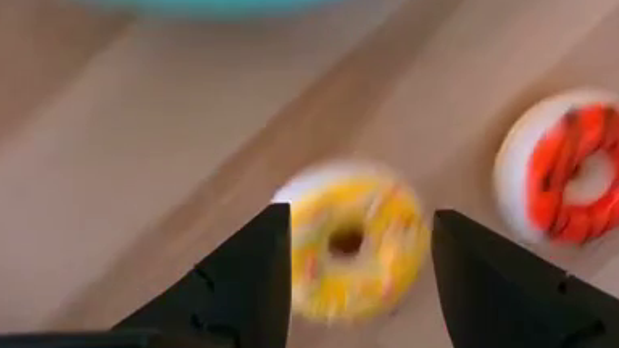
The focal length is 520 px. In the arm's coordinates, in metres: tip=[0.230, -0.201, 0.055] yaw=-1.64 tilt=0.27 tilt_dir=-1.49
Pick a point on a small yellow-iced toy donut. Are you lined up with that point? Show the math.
Small yellow-iced toy donut: at (350, 239)
Going straight down, the gripper lands at: (328, 175)
Error right in the image: about 0.005 m
Error up in the image: about -0.019 m
Image right, in the arm's axes = (cos(yaw), sin(yaw)) = (cos(-1.64), sin(-1.64)) = (-0.069, -0.998)
Image up, in the arm's axes = (-sin(yaw), cos(yaw)) = (0.998, -0.069)
Move = error right * image right + error up * image up = 0.005 * (-0.069, -0.998) + (-0.019) * (0.998, -0.069) = (-0.019, -0.004) m
Goal = tip + move = (0.230, -0.201) + (-0.019, -0.004) = (0.211, -0.205) m
Length of the move = sqrt((-0.019)^2 + (-0.004)^2) = 0.019 m
Lined up (within 0.02 m)? 0.019 < 0.02, so yes
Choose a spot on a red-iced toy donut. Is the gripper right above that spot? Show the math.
Red-iced toy donut: at (573, 166)
Going straight down, the gripper lands at: (328, 175)
Error right in the image: about 0.072 m
Error up in the image: about -0.003 m
Image right, in the arm's axes = (cos(yaw), sin(yaw)) = (cos(-1.64), sin(-1.64)) = (-0.069, -0.998)
Image up, in the arm's axes = (-sin(yaw), cos(yaw)) = (0.998, -0.069)
Move = error right * image right + error up * image up = 0.072 * (-0.069, -0.998) + (-0.003) * (0.998, -0.069) = (-0.008, -0.072) m
Goal = tip + move = (0.230, -0.201) + (-0.008, -0.072) = (0.222, -0.273) m
Length of the move = sqrt((-0.008)^2 + (-0.072)^2) = 0.072 m
Lined up (within 0.02 m)? 0.072 >= 0.02, so no
